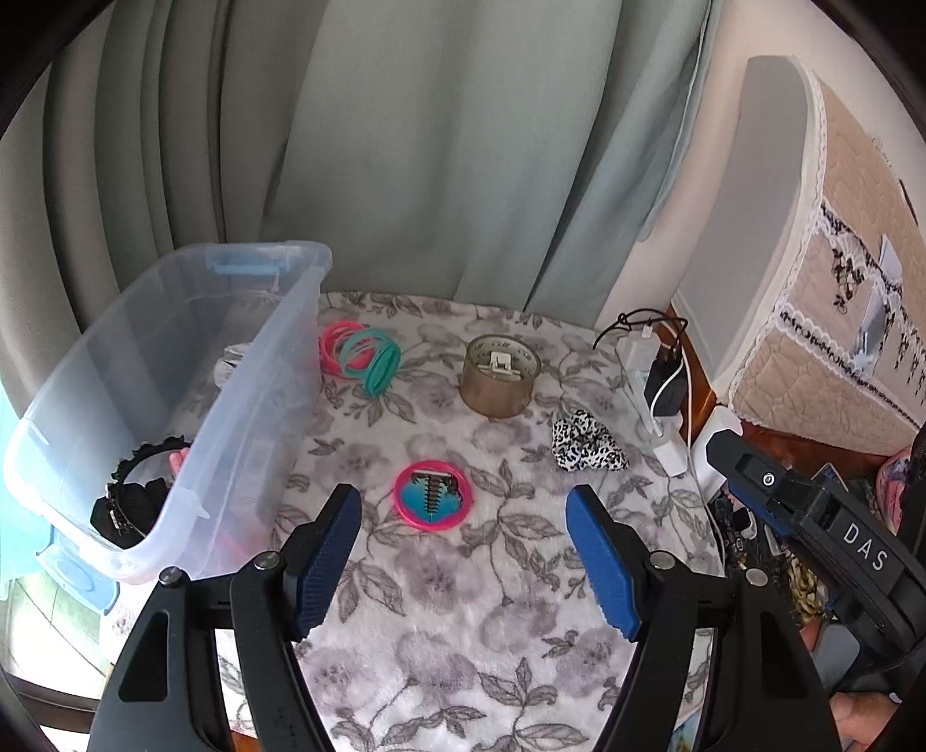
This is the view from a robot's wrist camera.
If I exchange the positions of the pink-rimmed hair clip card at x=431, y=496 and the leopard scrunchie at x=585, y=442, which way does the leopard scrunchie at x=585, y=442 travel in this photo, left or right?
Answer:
Left.
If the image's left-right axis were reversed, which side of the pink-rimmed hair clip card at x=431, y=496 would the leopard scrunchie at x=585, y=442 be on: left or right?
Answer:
Left.
